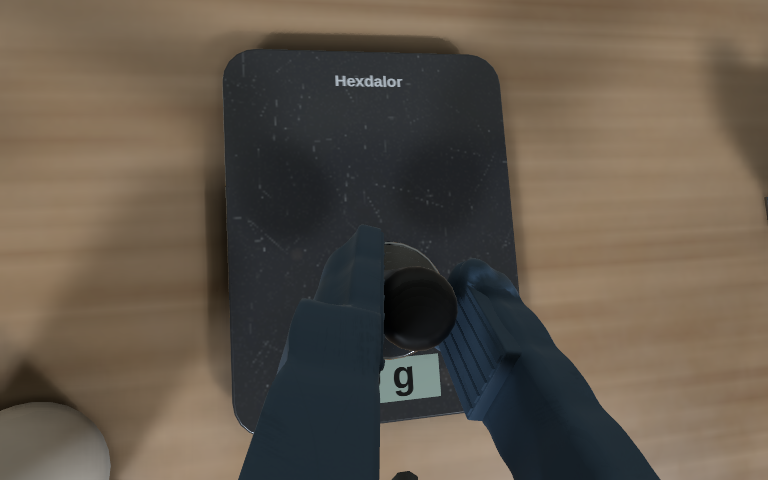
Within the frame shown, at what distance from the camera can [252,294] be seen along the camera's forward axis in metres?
0.22

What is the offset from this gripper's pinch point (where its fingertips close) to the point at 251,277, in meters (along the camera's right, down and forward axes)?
(-0.069, 0.010, 0.067)

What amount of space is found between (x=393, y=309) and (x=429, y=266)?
0.211ft

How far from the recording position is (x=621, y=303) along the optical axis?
0.888 ft

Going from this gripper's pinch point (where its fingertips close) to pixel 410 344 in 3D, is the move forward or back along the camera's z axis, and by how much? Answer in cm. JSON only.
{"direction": "back", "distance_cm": 3.4}

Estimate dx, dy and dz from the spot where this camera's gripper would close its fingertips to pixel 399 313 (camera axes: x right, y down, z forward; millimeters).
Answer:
(8, 11, -35)

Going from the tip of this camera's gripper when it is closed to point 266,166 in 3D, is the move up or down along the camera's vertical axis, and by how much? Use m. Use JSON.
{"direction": "up", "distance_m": 0.052}

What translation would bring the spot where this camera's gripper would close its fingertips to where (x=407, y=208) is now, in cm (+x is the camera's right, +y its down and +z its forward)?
(1.8, -2.9, 8.5)

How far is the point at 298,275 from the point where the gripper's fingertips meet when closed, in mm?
84

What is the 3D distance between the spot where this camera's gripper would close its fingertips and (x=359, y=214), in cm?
8.4

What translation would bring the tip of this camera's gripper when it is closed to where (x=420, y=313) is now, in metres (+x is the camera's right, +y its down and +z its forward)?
(0.014, 0.012, -0.034)

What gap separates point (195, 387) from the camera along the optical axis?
8.83 inches

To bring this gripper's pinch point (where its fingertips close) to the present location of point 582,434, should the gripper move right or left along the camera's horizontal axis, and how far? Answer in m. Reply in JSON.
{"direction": "right", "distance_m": 0.046}

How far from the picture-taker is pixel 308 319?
86 mm

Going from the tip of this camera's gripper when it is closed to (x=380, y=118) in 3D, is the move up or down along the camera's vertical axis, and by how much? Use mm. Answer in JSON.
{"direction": "up", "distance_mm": 83}

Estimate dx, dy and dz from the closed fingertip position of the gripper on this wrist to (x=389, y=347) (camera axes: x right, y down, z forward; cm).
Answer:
(0.6, 3.6, 2.1)

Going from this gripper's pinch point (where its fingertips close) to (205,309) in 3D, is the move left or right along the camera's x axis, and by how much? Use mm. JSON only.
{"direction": "left", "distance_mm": 100}

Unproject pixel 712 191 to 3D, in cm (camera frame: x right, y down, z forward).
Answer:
(24.2, -3.6, 29.1)

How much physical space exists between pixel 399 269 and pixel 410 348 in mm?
25
